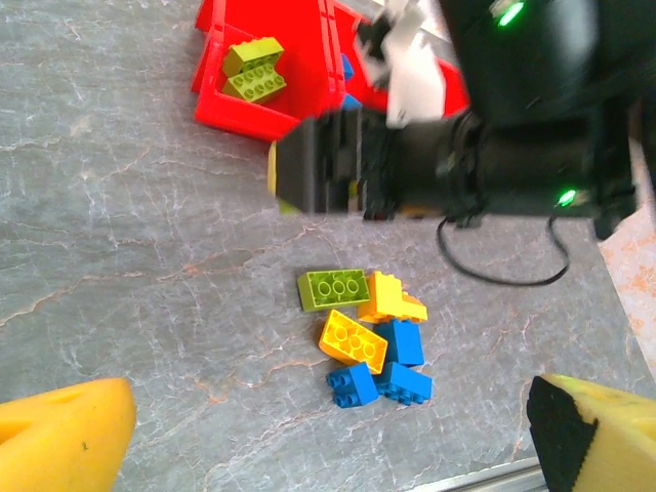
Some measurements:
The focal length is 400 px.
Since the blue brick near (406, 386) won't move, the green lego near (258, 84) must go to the right in the image to meet it.
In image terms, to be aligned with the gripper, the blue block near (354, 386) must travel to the left.
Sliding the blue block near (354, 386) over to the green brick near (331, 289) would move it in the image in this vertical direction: up.
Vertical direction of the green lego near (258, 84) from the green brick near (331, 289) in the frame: up
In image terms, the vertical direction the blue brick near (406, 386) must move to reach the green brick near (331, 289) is up.
